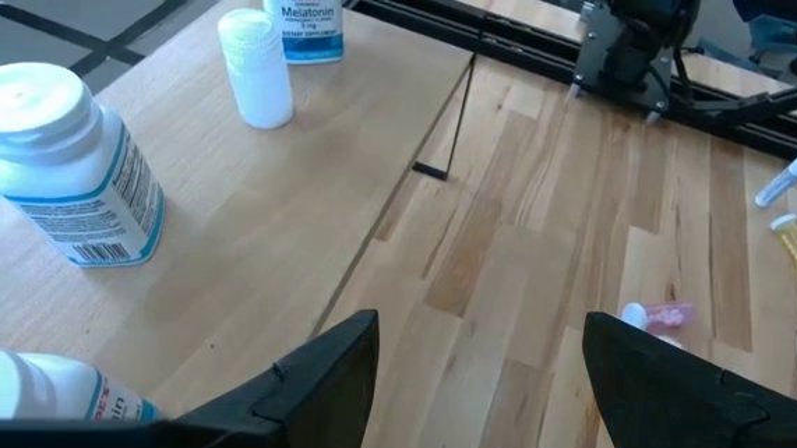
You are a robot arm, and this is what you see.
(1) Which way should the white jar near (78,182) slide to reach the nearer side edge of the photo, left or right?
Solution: left
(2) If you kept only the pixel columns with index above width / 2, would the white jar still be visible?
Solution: no
